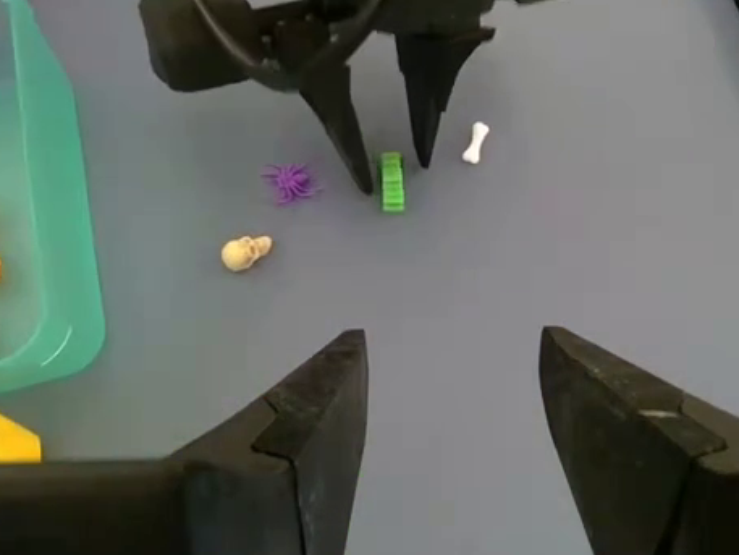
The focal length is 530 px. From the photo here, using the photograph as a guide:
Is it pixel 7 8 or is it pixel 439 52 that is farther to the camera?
pixel 7 8

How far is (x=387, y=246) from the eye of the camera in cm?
27.6

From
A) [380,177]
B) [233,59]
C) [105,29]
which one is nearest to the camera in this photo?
[233,59]

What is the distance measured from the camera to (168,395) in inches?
9.88

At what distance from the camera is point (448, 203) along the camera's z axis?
284 mm

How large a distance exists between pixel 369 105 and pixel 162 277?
0.147 meters

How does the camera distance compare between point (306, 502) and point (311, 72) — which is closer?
point (306, 502)

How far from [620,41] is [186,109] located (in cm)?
26.9

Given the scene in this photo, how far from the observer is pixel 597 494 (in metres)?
0.080

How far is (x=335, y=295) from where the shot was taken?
267 mm

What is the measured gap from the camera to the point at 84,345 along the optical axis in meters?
0.235

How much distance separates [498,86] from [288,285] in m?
0.172

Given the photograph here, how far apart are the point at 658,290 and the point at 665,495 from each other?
24.1 cm

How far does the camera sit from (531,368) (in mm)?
257

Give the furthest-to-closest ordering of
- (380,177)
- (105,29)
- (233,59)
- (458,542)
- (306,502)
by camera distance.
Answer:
(105,29) → (380,177) → (458,542) → (233,59) → (306,502)

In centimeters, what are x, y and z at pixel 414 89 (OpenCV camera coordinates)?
(2.3, -9.5, 26.4)

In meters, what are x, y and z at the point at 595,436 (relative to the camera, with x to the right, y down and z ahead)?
(0.035, 0.025, 0.080)

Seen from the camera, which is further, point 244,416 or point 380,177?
point 380,177

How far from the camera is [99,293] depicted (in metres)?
0.263

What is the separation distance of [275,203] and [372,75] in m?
0.099

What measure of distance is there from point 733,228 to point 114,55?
14.53 inches

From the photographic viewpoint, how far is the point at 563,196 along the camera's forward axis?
0.941 ft

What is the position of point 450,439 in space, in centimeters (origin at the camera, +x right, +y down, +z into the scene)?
(3.8, 7.6, 24.6)
